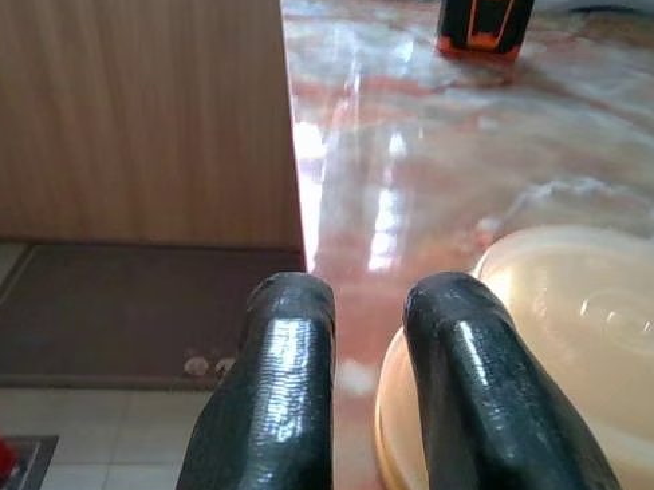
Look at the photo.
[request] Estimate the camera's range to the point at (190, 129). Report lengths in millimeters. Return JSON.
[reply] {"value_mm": 1129}
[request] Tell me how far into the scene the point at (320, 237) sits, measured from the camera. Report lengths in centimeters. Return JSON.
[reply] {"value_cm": 26.8}
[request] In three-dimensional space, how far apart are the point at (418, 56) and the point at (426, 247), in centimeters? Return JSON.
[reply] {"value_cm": 31.0}
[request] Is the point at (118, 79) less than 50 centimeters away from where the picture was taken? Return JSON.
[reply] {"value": false}
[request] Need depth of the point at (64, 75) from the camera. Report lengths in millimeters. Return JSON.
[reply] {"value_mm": 1054}
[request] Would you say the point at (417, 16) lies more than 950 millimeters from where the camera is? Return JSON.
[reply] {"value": false}
